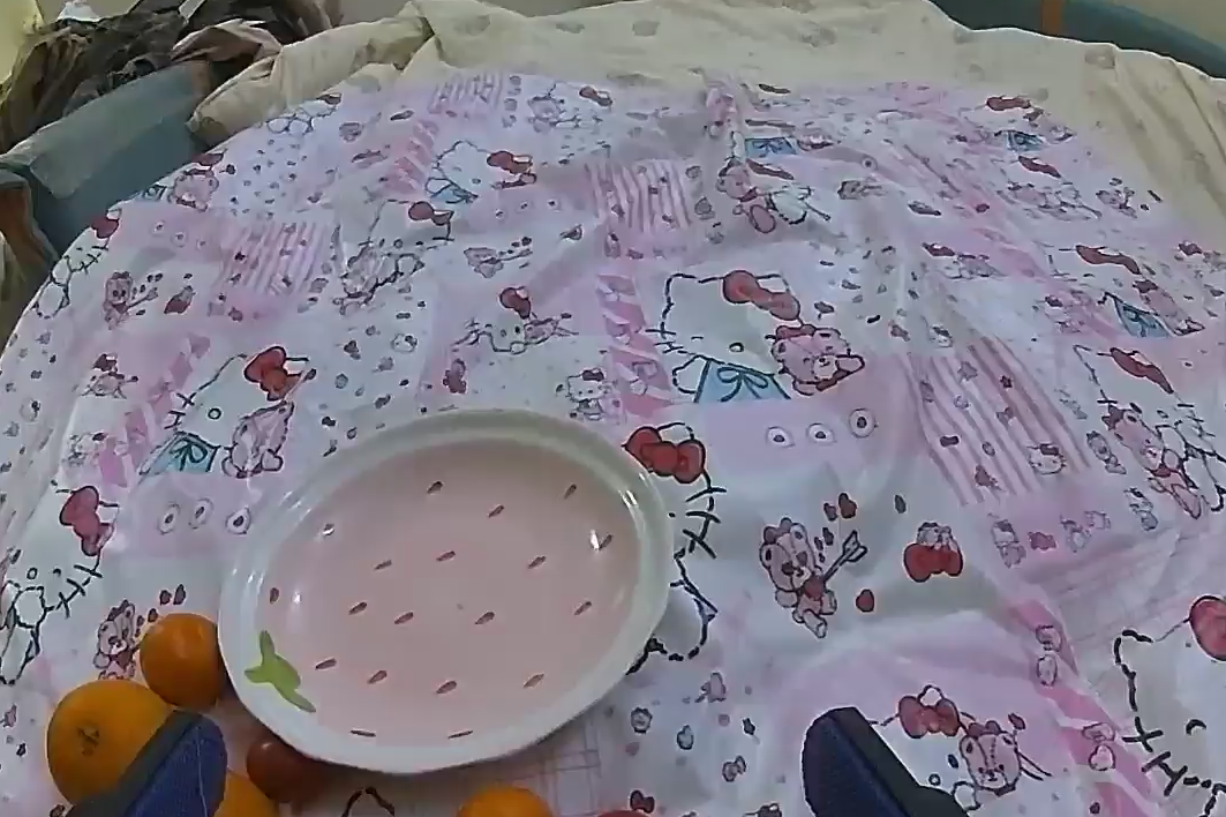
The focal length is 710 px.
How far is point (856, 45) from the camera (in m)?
0.851
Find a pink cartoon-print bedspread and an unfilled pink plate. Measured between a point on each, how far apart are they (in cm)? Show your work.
Pink cartoon-print bedspread: pixel (1006, 473), depth ~ 28.5 cm
Unfilled pink plate: pixel (468, 572), depth ~ 33.0 cm
Gap in the image plane ~ 26.4 cm
Depth gap = 33.0 - 28.5 = 4.5 cm
Total distance = sqrt(gap in the image plane**2 + depth gap**2) = sqrt(26.4**2 + 4.5**2) = 26.8 cm
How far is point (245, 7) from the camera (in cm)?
106.0
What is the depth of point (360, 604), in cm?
32.6
